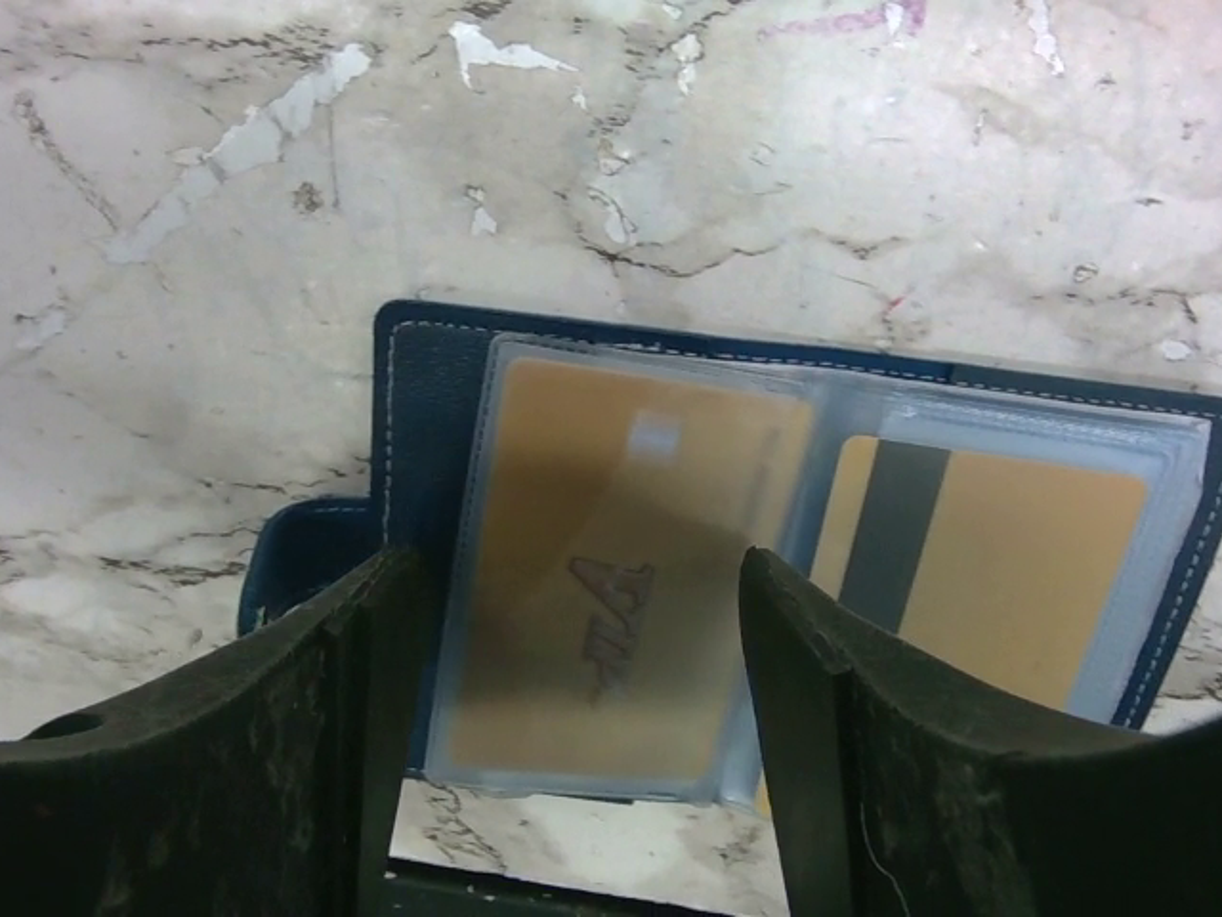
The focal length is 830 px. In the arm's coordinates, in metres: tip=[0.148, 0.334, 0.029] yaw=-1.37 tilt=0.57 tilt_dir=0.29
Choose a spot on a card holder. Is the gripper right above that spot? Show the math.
Card holder: pixel (434, 339)
Where the gripper would land: (584, 554)
Gap right in the picture ~ -0.027 m
Gap up in the picture ~ 0.040 m
Picture right, in the arm's axes = (cos(yaw), sin(yaw)) = (cos(-1.37), sin(-1.37)) = (0.199, -0.980)
Picture up, in the arm's axes = (-sin(yaw), cos(yaw)) = (0.980, 0.199)
Move = gap right * picture right + gap up * picture up = -0.027 * (0.199, -0.980) + 0.040 * (0.980, 0.199) = (0.034, 0.034) m
New position = tip + move = (0.148, 0.334) + (0.034, 0.034) = (0.182, 0.368) m
Distance to move = sqrt(0.034**2 + 0.034**2) = 0.048 m
Lined up (within 0.02 m)? 0.048 >= 0.02, so no
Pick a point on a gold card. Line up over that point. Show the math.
Gold card: pixel (642, 463)
Where the gripper would land: (584, 554)
Gap right in the picture ~ 0.011 m
Gap up in the picture ~ 0.017 m
Picture right, in the arm's axes = (cos(yaw), sin(yaw)) = (cos(-1.37), sin(-1.37)) = (0.199, -0.980)
Picture up, in the arm's axes = (-sin(yaw), cos(yaw)) = (0.980, 0.199)
Move = gap right * picture right + gap up * picture up = 0.011 * (0.199, -0.980) + 0.017 * (0.980, 0.199) = (0.019, -0.007) m
New position = tip + move = (0.148, 0.334) + (0.019, -0.007) = (0.167, 0.327) m
Distance to move = sqrt(0.019**2 + (-0.007)**2) = 0.02025 m
Lined up before the move (within 0.02 m)? 0.02025 >= 0.02, so no
